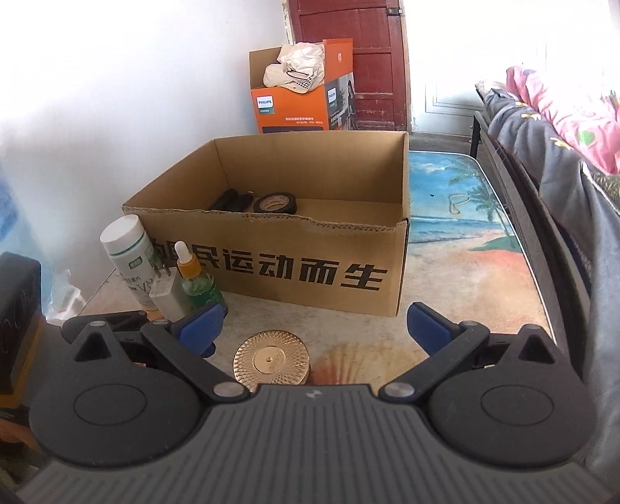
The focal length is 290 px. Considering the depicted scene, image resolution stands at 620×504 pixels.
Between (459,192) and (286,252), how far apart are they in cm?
33.4

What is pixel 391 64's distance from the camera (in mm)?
1680

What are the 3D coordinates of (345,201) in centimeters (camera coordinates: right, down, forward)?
(4.9, -5.7, 44.3)

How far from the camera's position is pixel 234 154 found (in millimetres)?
448

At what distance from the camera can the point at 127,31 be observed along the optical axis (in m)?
0.693

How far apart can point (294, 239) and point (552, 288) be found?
1.536 ft

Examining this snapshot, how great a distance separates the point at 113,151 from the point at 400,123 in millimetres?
1817

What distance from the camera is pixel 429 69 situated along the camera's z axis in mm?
1612

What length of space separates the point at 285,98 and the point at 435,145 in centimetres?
104.9

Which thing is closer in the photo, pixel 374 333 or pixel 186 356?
pixel 186 356

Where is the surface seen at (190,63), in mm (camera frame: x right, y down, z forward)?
(-550, -782, 1038)

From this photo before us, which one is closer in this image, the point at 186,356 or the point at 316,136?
the point at 186,356

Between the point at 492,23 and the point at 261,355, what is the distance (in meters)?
2.174

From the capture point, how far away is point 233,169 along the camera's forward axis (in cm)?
46.6

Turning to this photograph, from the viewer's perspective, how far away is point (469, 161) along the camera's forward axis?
522 mm

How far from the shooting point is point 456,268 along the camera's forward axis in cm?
30.3

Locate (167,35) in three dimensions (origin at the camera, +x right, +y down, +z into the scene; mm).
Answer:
(-609, -844, 873)

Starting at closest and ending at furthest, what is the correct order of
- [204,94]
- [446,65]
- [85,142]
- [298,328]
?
[298,328] < [85,142] < [204,94] < [446,65]

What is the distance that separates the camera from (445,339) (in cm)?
9.3

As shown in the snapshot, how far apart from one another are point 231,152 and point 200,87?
96.2 centimetres

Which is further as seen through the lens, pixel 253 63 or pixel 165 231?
pixel 253 63

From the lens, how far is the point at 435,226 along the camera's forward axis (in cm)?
36.7

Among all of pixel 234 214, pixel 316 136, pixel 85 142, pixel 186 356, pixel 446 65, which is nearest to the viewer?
pixel 186 356
